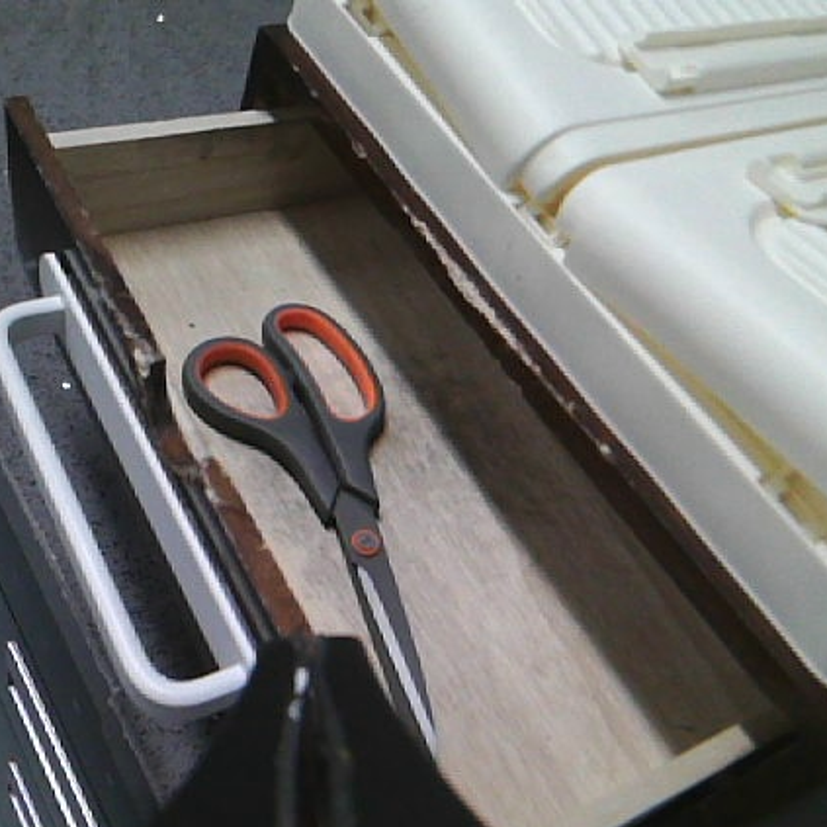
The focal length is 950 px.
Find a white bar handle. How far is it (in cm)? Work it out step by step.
Location: (173, 698)
Edge pixels: (55, 520), (160, 467)
Span in pixels = sqrt((160 - 55)^2 + (520 - 467)^2) = 118 px
True span: about 3.5 cm
Distance = focal length * true span / span in pixels = 950 * 3.5 / 118 = 28.2 cm
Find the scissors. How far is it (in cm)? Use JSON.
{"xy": [319, 444], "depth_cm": 36.4}
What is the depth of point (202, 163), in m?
0.41
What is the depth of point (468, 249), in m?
0.33
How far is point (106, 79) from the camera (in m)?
0.70
